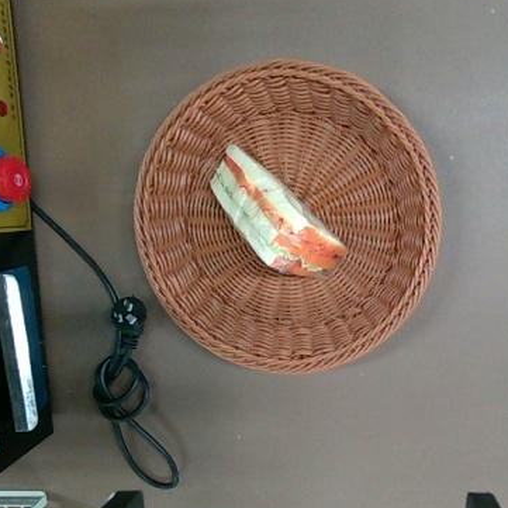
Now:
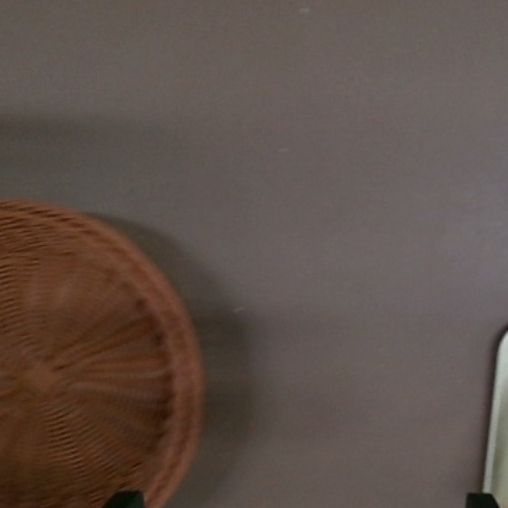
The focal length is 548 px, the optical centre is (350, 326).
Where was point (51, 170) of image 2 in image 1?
[289, 41]
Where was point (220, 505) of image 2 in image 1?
[434, 330]
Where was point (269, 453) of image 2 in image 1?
[476, 283]
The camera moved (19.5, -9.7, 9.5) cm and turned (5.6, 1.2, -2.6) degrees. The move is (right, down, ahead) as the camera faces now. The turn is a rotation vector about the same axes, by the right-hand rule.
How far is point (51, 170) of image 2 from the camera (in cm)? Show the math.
Match in image 1: (289, 41)
Lens distortion: small
Without the rotation = (289, 41) rotated by (-5.6, -1.2, 2.6) degrees = (292, 103)
Shift in x = 292 − 51 = 241 px
Pixels from centre = 292 − 350 = -58 px
Depth = (focal length × move right − pixels from centre × move ahead) ÷ shift = (548 × 19.5 − (-58) × 9.5) ÷ 241 = (10686 − (-551)) ÷ 241 = 11237 ÷ 241 = 46.6 cm
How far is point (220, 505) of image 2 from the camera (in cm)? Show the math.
Match in image 1: (434, 330)
Lens distortion: small
Without the rotation = (434, 330) rotated by (-5.6, -1.2, 2.6) degrees = (421, 387)
Shift in x = 421 − 220 = 201 px
Pixels from centre = 421 − 350 = 71 px
Depth = (focal length × move right − pixels from centre × move ahead) ÷ shift = (548 × 19.5 − 71 × 9.5) ÷ 201 = (10686 − 674.5) ÷ 201 = 10011.5 ÷ 201 = 49.8 cm
